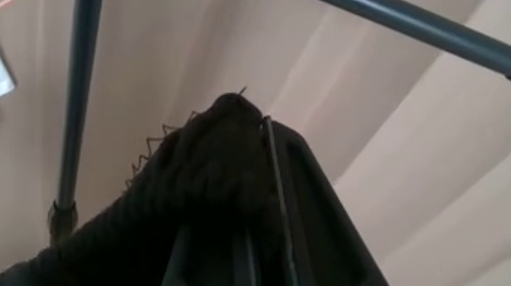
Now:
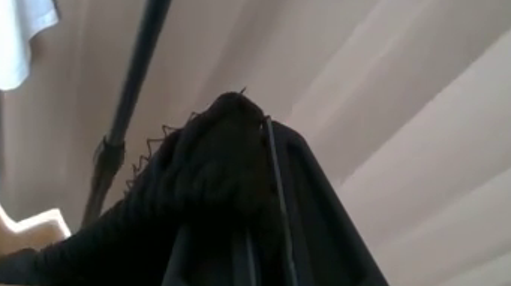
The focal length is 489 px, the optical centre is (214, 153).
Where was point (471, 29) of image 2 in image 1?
[397, 67]
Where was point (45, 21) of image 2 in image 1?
[1, 89]
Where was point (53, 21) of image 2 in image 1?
[8, 88]
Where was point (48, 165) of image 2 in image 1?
[21, 223]
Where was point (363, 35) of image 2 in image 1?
[299, 79]
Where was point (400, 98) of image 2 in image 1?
[344, 135]
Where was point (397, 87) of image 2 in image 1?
[340, 125]
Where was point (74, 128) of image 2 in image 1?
[42, 185]
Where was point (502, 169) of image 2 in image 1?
[453, 195]
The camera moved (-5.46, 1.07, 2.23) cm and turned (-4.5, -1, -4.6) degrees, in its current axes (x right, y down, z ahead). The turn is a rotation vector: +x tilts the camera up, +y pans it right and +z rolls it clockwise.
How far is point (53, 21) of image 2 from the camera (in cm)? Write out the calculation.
Match in image 1: (8, 88)
Lens distortion: small
Corrected for the turn = (8, 88) rotated by (4.5, 1, 4.6) degrees = (22, 33)
Disparity in x = 22 - 53 = -31 px
Pixels from centre = 22 - 214 = -192 px
Depth = (focal length * move right - pixels from centre * move ahead) / disparity = (489 * (-5.46) - (-192) * 2.23) / (-31) = (-2669.94 - (-428.16)) / (-31) = -2241.78 / (-31) = 72.3 cm
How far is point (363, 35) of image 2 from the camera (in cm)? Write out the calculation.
Match in image 1: (299, 79)
Lens distortion: small
Corrected for the turn = (299, 79) rotated by (4.5, 1, 4.6) degrees = (316, 46)
Disparity in x = 316 - 363 = -47 px
Pixels from centre = 316 - 214 = 102 px
Depth = (focal length * move right - pixels from centre * move ahead) / disparity = (489 * (-5.46) - 102 * 2.23) / (-47) = (-2669.94 - 227.46) / (-47) = -2897.4 / (-47) = 61.6 cm
